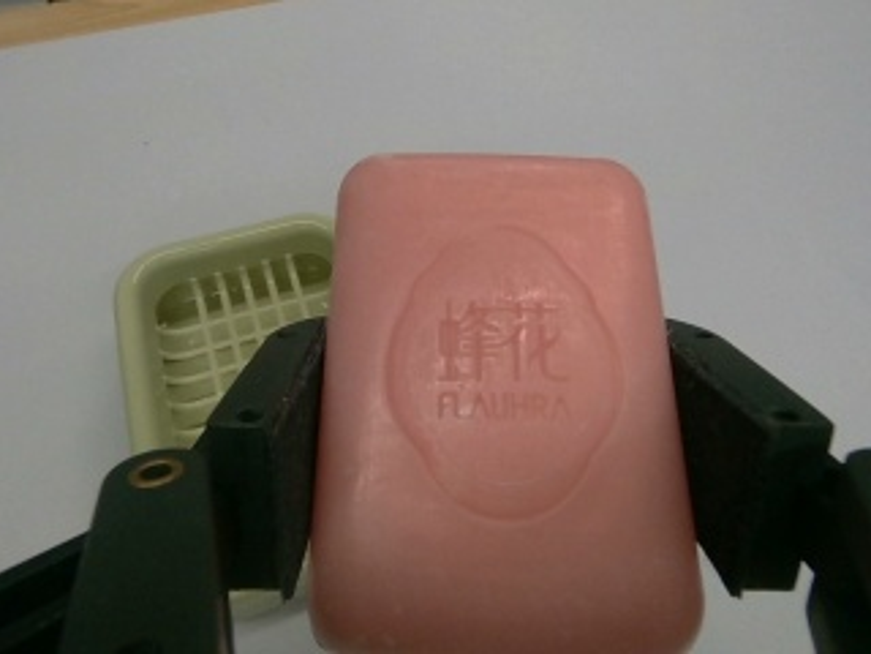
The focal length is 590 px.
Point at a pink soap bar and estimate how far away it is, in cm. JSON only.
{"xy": [502, 524], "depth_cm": 7.5}
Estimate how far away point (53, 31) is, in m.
0.316
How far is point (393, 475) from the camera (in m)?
0.077
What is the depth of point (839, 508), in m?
0.065
